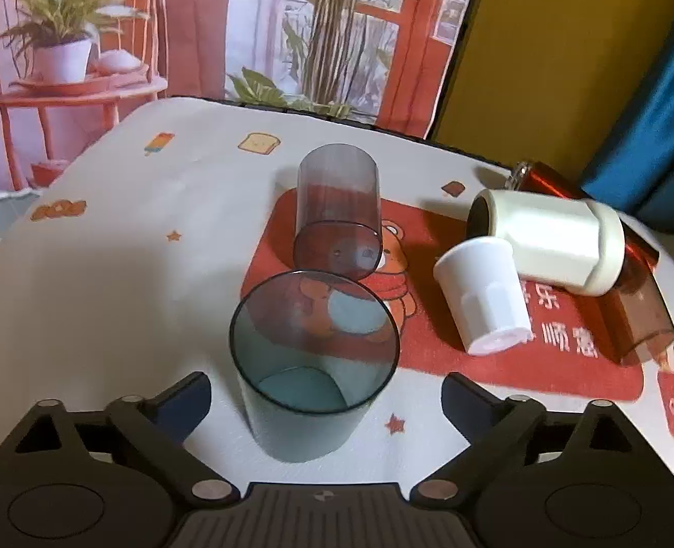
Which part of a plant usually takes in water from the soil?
The roots
Which object lies further away from the lens, the red metal bottle at pixel column 564, row 184 or the point at pixel column 549, row 240?
The red metal bottle
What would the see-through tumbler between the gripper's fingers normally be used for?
Holding drinks
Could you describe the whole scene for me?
A black two-fingered gripper reaches over a pale tabletop decorated with cartoon pictures and a red printed panel. Several cups and a cream-colored container sit or lie on it. Behind them is a printed backdrop with potted plants, next to a mustard-colored surface and some blue fabric.
Pick the farther one: the red mat at pixel column 528, row 361 or the spot at pixel column 456, row 63.
The spot at pixel column 456, row 63
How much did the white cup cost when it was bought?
The photo doesn't show what the white cup cost, so I can't tell.
Looking at this photo, is the small white cup at pixel column 484, row 294 farther from the camera than the spot at pixel column 266, row 276?
No
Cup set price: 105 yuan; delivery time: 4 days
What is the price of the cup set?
The cup set costs 105 yuan.
